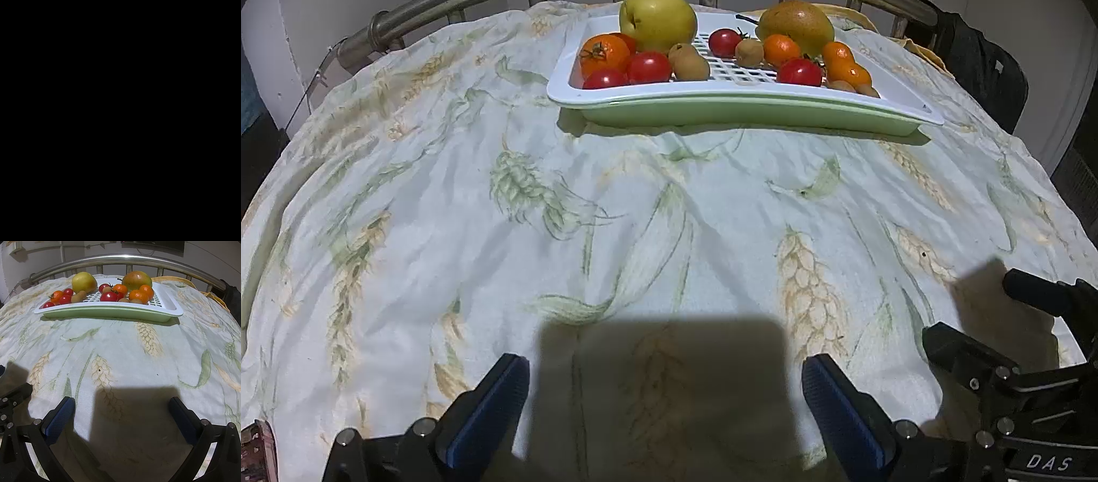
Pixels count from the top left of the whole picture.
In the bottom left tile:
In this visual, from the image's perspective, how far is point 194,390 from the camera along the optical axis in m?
0.11

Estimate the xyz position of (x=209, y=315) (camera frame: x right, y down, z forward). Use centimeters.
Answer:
(26.3, -13.7, 23.9)

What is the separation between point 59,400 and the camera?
0.10 m

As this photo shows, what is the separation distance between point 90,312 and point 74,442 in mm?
195

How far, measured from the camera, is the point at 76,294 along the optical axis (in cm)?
21.4

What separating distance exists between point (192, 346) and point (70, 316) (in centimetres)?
23.1

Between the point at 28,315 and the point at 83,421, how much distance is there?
1.090 feet

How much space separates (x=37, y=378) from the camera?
118mm

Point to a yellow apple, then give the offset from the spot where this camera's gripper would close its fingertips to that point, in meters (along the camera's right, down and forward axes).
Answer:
[84,282], offset (-0.093, -0.244, 0.103)

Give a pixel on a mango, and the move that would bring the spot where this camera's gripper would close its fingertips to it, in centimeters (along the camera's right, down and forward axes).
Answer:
[137,280], offset (4.1, -24.5, 10.5)

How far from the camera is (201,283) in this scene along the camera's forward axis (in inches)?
14.24

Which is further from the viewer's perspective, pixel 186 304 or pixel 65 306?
pixel 186 304

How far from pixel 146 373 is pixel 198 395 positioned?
0.229 feet

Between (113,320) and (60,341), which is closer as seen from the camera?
(60,341)

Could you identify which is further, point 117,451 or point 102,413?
point 102,413

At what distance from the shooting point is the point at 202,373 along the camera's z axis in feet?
0.41

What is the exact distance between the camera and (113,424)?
0.306 feet

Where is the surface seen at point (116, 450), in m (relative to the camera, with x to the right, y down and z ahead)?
(-0.003, 0.078, 0.077)

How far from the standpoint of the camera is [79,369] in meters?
0.13
